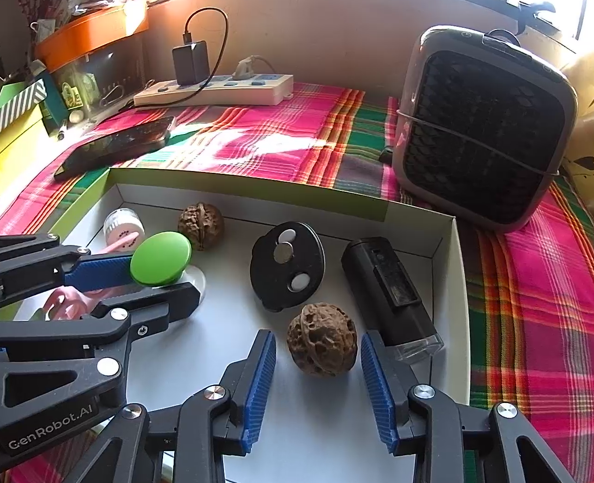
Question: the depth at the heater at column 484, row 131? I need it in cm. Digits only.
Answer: 13.5

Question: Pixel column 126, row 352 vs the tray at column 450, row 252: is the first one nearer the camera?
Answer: Yes

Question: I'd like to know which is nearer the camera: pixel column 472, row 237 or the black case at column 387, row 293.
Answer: black case at column 387, row 293

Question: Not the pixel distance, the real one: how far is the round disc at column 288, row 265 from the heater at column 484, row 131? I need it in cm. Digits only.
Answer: 14.1

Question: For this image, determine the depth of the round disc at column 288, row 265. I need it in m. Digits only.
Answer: 0.135

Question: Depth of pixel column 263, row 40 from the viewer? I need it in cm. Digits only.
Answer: 40.7

